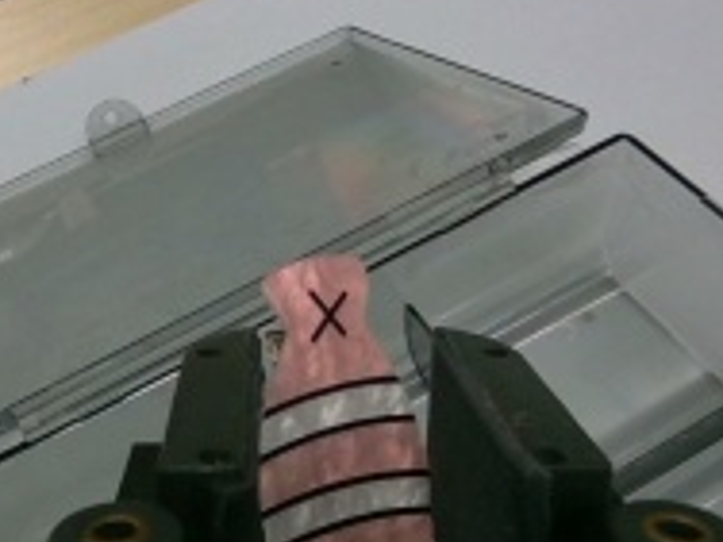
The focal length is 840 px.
Q: Who is nearer to the camera, the box at (709, 294) or the surface at (124, 363)?
A: the box at (709, 294) B: the surface at (124, 363)
A: B: the surface at (124, 363)
Q: What distance separates the box at (709, 294) from the surface at (621, 178)?
A: 16 mm B: 34 mm
A: B: 34 mm
Q: Give me the difference in range between the surface at (51, 32) and the surface at (621, 178), the first being farther.
A: 92 mm B: 158 mm
A: B: 158 mm
Q: Give the depth of the surface at (213, 317) relative to the camera.
A: 117 mm B: 177 mm
A: B: 177 mm
